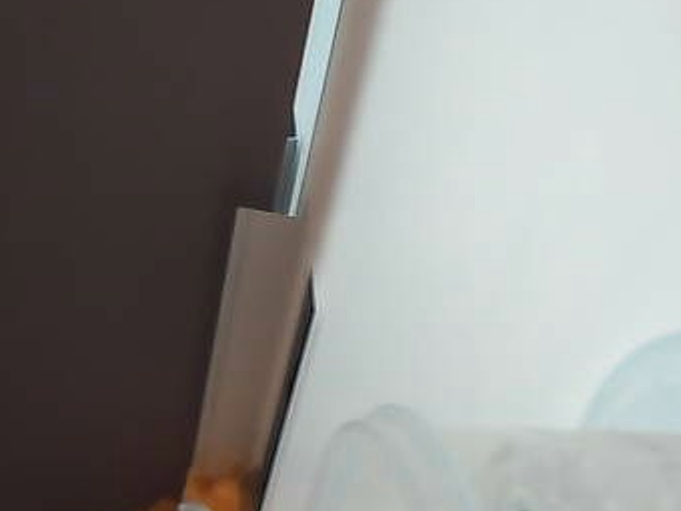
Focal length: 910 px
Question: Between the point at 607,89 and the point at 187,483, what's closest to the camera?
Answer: The point at 607,89

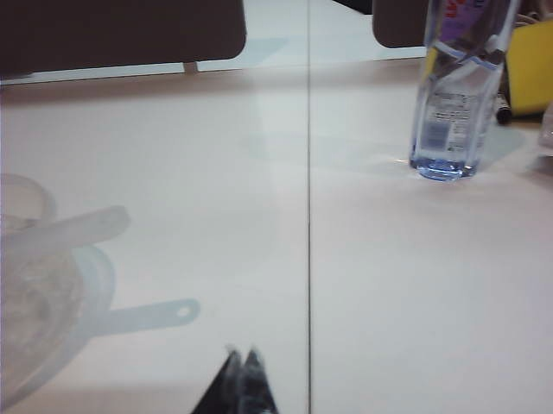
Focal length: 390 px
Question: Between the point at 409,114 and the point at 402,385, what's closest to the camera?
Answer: The point at 402,385

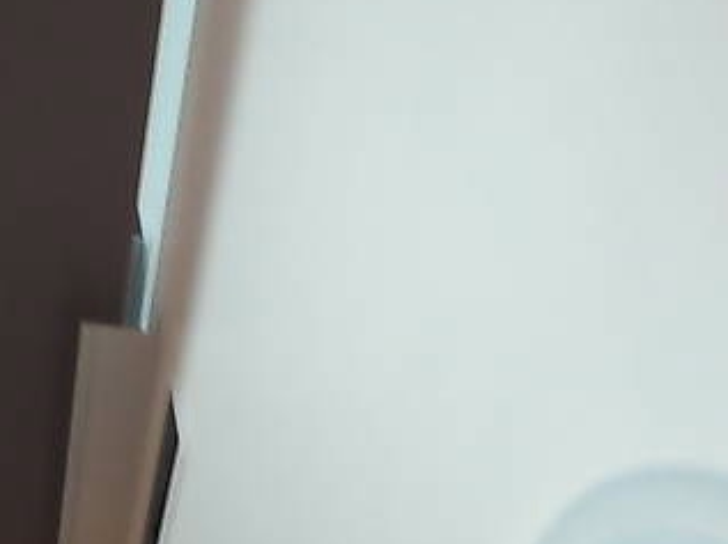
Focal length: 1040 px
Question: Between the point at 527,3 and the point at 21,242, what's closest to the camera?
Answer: The point at 527,3

